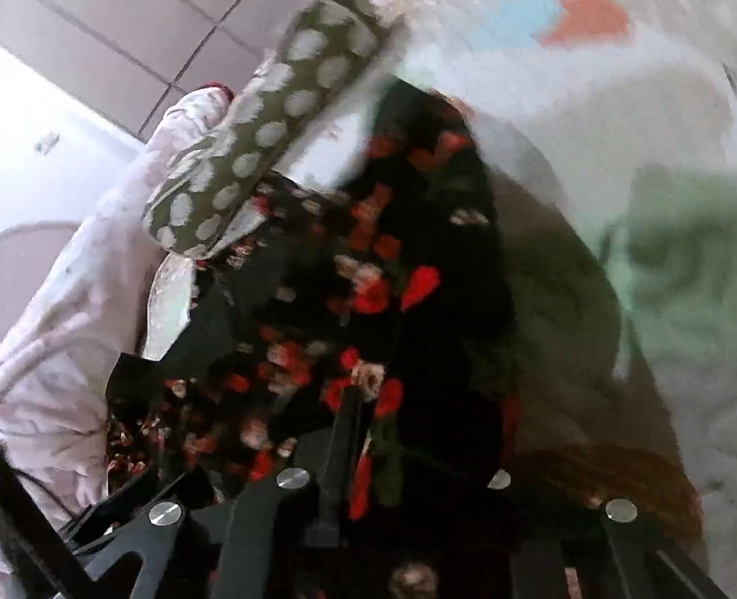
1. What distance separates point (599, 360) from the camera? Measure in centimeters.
about 13.8 centimeters
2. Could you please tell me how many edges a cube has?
Twelve edges
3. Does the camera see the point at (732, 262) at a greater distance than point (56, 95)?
no
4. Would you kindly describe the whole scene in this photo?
Several pieces of fabric are seen from above, including a black one with a red floral print and a green one with pale dots. Pale pinkish fabric lies to the left, and a light surface with soft coloured patches fills the right side. Dark gripper parts with round silver fasteners run along the bottom, and some tiles show at the top left.
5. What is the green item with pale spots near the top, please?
A piece of polka-dot fabric
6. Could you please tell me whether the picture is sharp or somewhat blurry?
The picture is somewhat blurry, with soft detail in many areas.
